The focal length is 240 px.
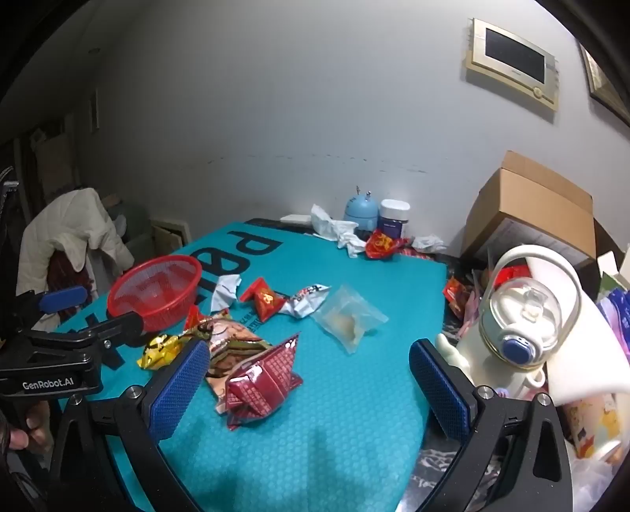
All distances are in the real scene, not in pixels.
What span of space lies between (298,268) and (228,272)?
13.9cm

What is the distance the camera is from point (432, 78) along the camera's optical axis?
35.7 centimetres

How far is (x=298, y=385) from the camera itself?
25.0cm

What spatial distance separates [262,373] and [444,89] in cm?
60.6

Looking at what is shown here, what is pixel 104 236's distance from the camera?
0.596 m

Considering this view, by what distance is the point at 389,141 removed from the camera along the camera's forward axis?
48.3 cm

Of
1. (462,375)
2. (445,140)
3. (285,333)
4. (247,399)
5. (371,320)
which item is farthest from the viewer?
(445,140)

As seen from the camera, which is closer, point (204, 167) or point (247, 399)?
point (247, 399)

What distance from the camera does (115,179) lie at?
1.239 metres

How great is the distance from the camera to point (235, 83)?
566 mm

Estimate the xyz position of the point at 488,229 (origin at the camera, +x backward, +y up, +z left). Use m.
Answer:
(-0.320, 0.065, -0.295)

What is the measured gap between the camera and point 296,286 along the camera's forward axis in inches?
16.41

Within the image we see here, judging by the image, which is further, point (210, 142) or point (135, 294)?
point (210, 142)

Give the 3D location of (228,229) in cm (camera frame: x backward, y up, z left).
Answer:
(-64.6, 11.0, 22.9)

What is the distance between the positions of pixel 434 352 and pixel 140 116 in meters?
1.447

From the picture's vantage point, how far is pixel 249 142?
0.653m

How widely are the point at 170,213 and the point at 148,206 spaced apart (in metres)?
0.264
